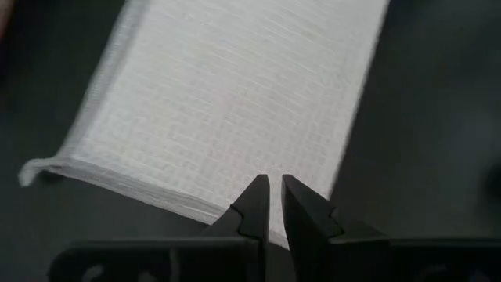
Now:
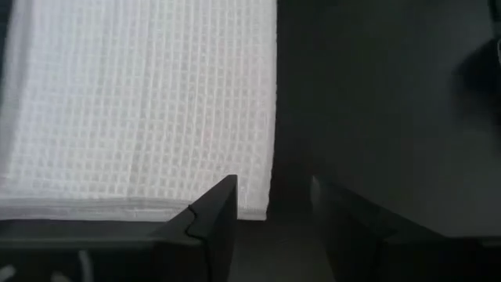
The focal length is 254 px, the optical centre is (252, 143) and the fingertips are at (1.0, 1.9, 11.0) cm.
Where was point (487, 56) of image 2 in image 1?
out of view
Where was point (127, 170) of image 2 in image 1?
[193, 170]
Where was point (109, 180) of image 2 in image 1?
[175, 174]
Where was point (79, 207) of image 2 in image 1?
[140, 189]
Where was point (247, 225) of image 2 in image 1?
[276, 248]
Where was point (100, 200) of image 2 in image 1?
[162, 190]
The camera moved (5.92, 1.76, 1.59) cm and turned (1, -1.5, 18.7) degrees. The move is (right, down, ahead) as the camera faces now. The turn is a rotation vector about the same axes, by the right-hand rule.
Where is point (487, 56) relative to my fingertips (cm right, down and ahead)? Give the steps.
In image 1: out of view, so can't triangulate
Estimated depth: about 19.4 cm
Right of the camera: about 18.1 cm
Down from the camera: about -6.7 cm
Offset = (right, down, depth) - fingertips = (18.1, -6.7, 19.4) - (1.0, 1.9, 11.0) = (17.1, -8.6, 8.4) cm
Between the fingers? no
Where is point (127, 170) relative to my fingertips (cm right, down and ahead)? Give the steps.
In image 1: (193, 170)
Lens distortion: small
Corrected for the turn = (193, 170) rotated by (-1, 1.5, -18.7) degrees = (212, 191)
Shift in x = 212 - 127 = 85 px
Pixels from centre = 212 - 252 = -40 px
Depth = (focal length * move right - pixels from centre * move ahead) / shift = (254 * 5.92 - (-40) * 1.59) / 85 = (1503.68 - (-63.6)) / 85 = 1567.28 / 85 = 18.4 cm
Right of the camera = (x - centre x) * depth / focal length = (127 - 252) * 18.4 / 254 = -9.1 cm
Down from the camera = (y - centre y) * depth / focal length = (170 - 143) * 18.4 / 254 = 2.0 cm
Offset = (right, down, depth) - fingertips = (-9.1, 2.0, 18.4) - (1.0, 1.9, 11.0) = (-10.1, 0.1, 7.4) cm
Between the fingers? no
